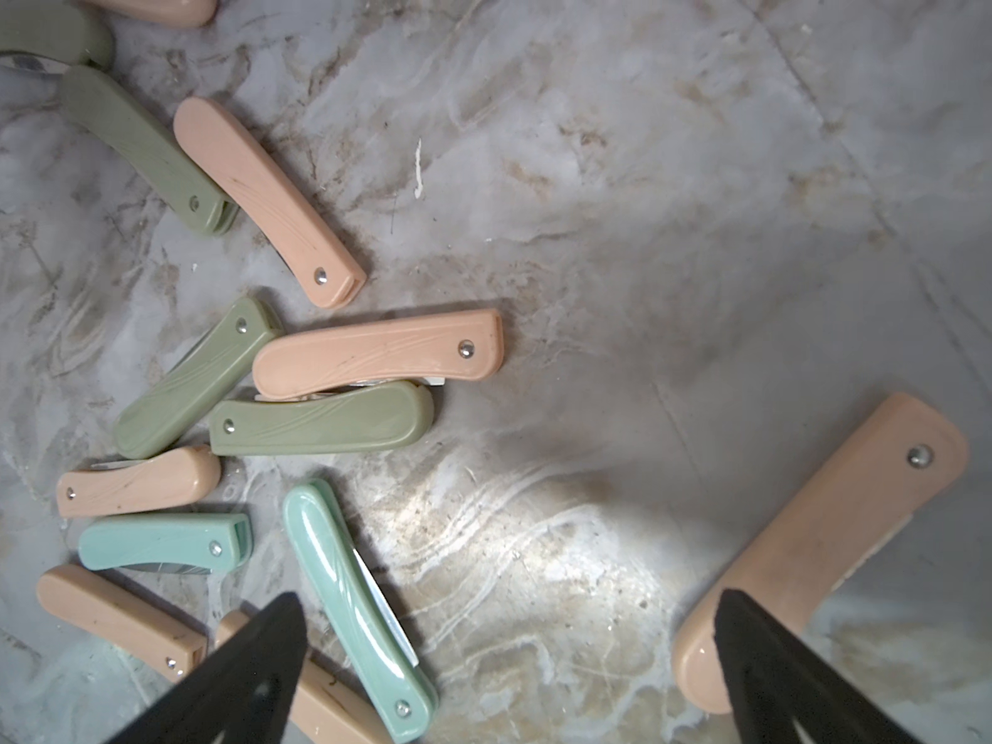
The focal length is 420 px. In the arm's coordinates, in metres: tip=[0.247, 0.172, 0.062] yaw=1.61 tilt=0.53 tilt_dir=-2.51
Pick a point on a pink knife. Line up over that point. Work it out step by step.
Pink knife: at (832, 541)
Going straight down, the gripper lands at: (559, 532)
Error right in the image ≈ 0.074 m
Error up in the image ≈ 0.009 m, ignoring height (the point only appears below the landing spot because of the viewpoint)
Image right, in the arm's axes = (cos(yaw), sin(yaw)) = (cos(1.61), sin(1.61)) = (-0.039, 0.999)
Image up, in the arm's axes = (-sin(yaw), cos(yaw)) = (-0.999, -0.039)
Move = error right · image right + error up · image up = 0.074 · (-0.039, 0.999) + 0.009 · (-0.999, -0.039) = (-0.012, 0.074) m
Target = tip + move = (0.247, 0.172) + (-0.012, 0.074) = (0.235, 0.246) m
Distance to move = √((-0.012)² + 0.074²) = 0.075 m
Lined up before moving (within 0.02 m)? 0.075 ≥ 0.02, so no
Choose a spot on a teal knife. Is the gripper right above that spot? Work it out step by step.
Teal knife: at (357, 605)
Going straight down, the gripper lands at: (559, 532)
Error right in the image ≈ -0.072 m
Error up in the image ≈ -0.031 m
Image right, in the arm's axes = (cos(yaw), sin(yaw)) = (cos(1.61), sin(1.61)) = (-0.039, 0.999)
Image up, in the arm's axes = (-sin(yaw), cos(yaw)) = (-0.999, -0.039)
Move = error right · image right + error up · image up = -0.072 · (-0.039, 0.999) + (-0.031) · (-0.999, -0.039) = (0.034, -0.071) m
Target = tip + move = (0.247, 0.172) + (0.034, -0.071) = (0.281, 0.101) m
Distance to move = √(0.034² + (-0.071)²) = 0.079 m
Lined up (within 0.02 m)? 0.079 ≥ 0.02, so no
